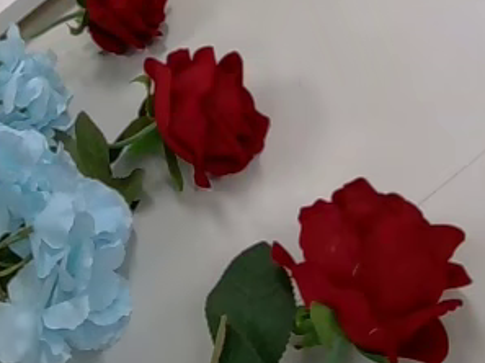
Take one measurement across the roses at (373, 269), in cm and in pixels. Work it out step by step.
Actual span ≈ 7.1 cm
Endpoints: (299, 228), (450, 313)
Span in pixels = √((450 - 299)² + (313 - 228)²) = 173 px
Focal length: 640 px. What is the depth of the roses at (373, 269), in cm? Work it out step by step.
Depth = focal length × actual span / span in pixels = 640 × 7.1 / 173 = 26.3 cm
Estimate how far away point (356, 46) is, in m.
0.437
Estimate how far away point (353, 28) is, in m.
0.449
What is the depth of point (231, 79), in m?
0.407
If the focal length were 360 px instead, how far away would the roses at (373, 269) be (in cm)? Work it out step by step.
Depth = focal length × actual span / span in pixels = 360 × 7.1 / 173 = 14.8 cm
